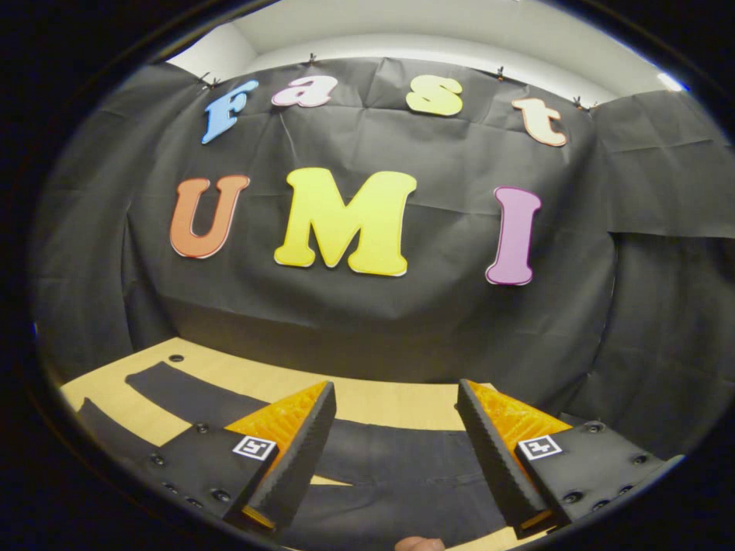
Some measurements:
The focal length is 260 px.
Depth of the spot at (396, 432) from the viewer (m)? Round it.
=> 0.44
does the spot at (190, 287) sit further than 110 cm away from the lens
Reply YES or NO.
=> NO
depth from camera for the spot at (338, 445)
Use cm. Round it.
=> 38
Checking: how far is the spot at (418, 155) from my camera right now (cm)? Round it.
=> 63
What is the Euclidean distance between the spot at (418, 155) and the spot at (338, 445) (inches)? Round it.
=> 33
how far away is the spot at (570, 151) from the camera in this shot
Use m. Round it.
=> 0.57
